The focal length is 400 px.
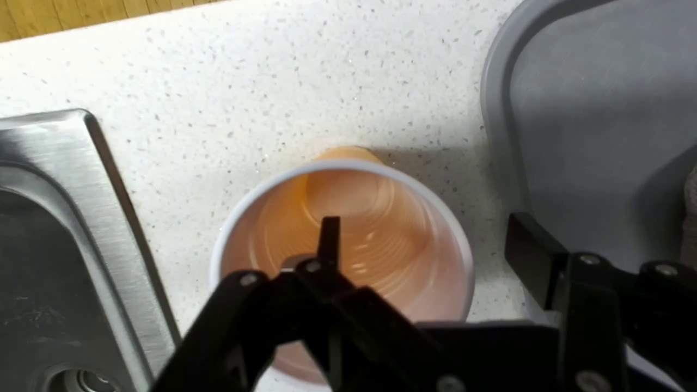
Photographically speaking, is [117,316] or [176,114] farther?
[117,316]

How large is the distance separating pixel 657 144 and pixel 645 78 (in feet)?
0.14

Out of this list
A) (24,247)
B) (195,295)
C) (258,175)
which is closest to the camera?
(258,175)

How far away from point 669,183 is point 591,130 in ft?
0.21

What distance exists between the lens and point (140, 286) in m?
0.27

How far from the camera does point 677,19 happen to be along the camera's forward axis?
0.22 meters

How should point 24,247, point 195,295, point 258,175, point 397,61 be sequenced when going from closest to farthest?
1. point 397,61
2. point 258,175
3. point 195,295
4. point 24,247

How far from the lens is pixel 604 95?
0.23 m

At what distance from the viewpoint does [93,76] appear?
0.767 feet

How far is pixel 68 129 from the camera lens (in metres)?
0.24

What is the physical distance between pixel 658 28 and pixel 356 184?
0.627ft

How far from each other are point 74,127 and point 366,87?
17.8cm

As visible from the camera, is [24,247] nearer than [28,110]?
No

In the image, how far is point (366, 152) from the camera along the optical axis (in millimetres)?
237

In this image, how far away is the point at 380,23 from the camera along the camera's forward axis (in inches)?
8.83

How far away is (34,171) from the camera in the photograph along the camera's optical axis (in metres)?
0.25

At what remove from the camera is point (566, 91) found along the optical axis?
23.2 centimetres

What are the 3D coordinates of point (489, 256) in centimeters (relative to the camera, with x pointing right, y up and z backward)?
(9.2, -4.4, -26.7)

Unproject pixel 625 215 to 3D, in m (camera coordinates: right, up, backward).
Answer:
(0.176, -0.016, -0.256)

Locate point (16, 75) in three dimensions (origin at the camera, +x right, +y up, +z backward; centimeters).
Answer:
(-19.7, 6.8, -23.4)

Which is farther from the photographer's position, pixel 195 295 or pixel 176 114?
pixel 195 295

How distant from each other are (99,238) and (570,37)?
0.32 meters

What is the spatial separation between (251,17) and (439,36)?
10.7cm
